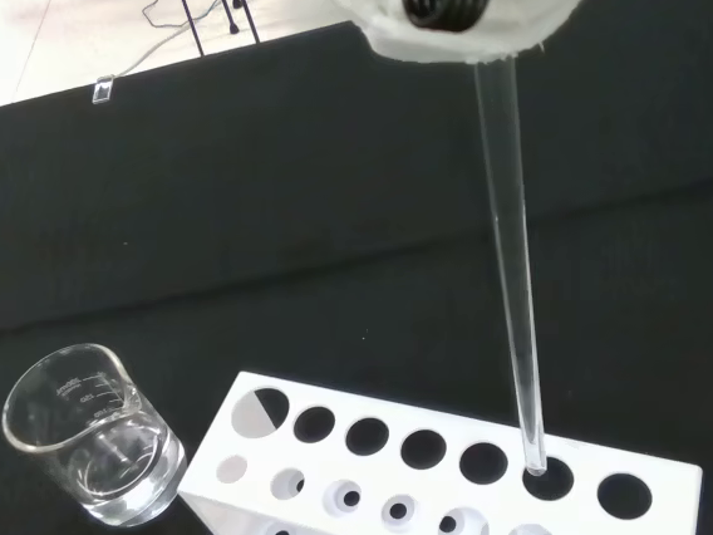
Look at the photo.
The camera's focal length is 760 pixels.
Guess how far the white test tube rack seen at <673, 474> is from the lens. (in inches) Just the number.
12.7
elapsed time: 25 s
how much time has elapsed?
25 s
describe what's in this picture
A long clear tapered tube extends from the gripper down to a hole in a white rack, with a glass beaker of clear liquid nearby on a black cloth.
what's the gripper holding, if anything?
a long clear tapered tube
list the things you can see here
beaker, white rack with holes, clear tube, black cloth
